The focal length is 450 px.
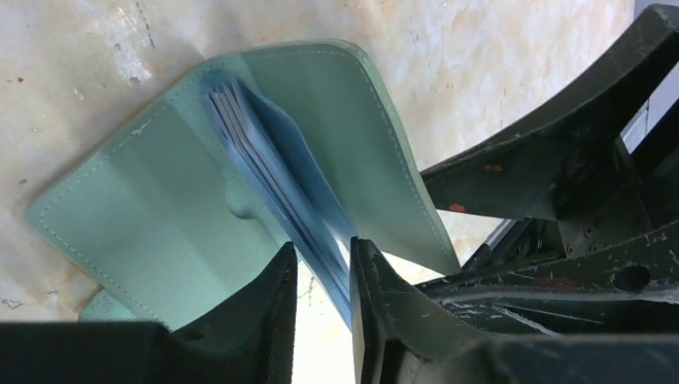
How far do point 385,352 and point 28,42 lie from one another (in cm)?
13.4

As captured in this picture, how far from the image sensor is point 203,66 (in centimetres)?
16.5

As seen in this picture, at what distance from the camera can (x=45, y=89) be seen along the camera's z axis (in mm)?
134

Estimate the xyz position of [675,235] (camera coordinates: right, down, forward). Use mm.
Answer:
(91, 12, 122)

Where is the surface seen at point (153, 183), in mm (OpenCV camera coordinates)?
(-69, -3, 162)

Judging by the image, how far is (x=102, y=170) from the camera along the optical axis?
0.15 meters

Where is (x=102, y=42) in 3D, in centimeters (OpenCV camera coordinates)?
(-7.7, -4.9, 14.2)

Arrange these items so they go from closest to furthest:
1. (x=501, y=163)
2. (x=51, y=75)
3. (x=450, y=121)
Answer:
(x=51, y=75)
(x=501, y=163)
(x=450, y=121)

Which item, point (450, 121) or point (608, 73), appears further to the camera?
point (450, 121)

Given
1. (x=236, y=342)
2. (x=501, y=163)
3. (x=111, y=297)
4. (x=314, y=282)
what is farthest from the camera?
(x=314, y=282)

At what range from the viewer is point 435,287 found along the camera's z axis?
6.34 inches

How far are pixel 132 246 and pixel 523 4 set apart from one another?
30.5 cm

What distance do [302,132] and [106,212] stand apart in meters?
0.07

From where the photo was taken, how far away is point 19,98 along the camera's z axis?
0.13m

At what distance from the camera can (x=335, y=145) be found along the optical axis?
0.14 metres

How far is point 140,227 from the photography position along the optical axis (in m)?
0.16

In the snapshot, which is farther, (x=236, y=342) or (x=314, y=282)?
(x=314, y=282)

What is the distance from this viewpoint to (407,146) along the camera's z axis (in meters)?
0.14

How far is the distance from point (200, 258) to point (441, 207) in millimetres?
112

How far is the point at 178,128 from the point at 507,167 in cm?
13.5

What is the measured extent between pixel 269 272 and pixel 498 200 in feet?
0.42

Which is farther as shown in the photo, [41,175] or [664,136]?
[664,136]

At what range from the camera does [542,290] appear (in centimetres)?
14.0
